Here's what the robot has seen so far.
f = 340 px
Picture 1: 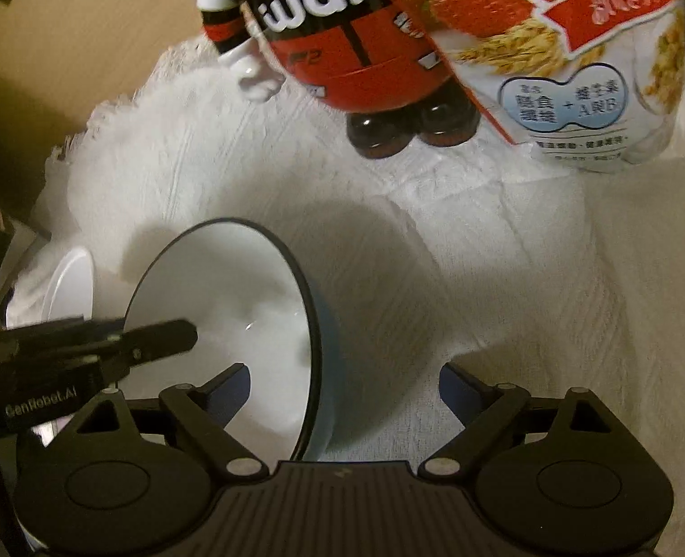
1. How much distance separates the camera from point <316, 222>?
21.5 centimeters
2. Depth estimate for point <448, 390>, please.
11.6 centimeters
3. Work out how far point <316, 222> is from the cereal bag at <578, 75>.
17.2 centimeters
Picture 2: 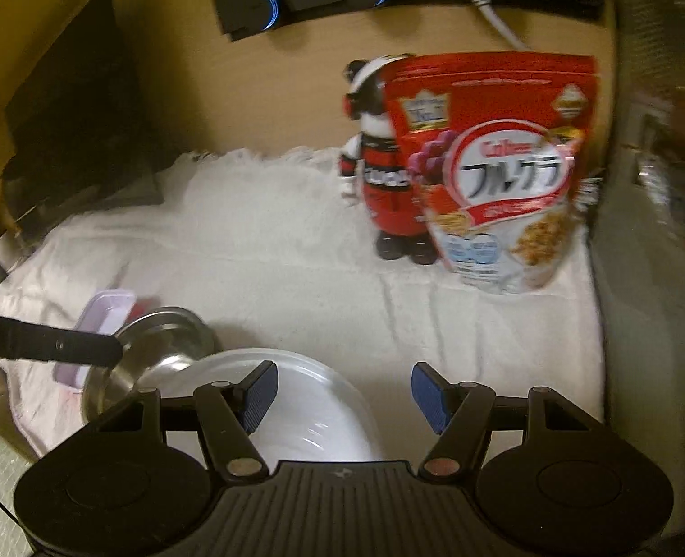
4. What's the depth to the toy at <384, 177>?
33.8 centimeters
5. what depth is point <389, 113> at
27.8 centimeters
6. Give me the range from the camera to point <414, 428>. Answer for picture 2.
25.9 centimeters
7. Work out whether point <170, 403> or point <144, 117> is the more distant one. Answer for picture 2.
Point <144, 117>
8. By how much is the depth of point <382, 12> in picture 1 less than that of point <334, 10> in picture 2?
22.4 centimeters
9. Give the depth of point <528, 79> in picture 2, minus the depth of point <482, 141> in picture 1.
5.1 centimeters
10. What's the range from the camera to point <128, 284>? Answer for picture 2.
47.6 centimeters
